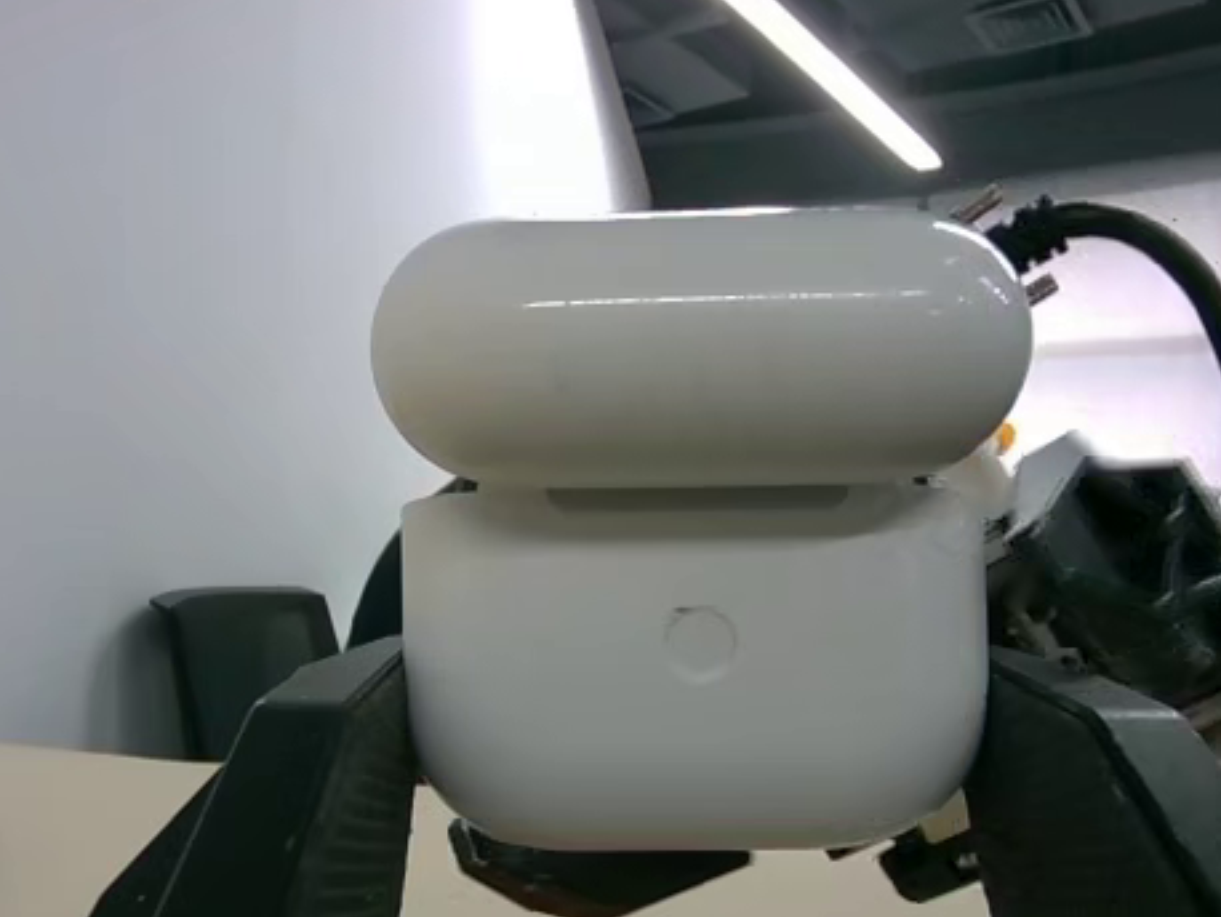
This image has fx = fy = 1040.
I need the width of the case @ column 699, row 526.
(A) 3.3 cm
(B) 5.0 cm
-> (B)
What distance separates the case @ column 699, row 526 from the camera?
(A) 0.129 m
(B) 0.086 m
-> (B)
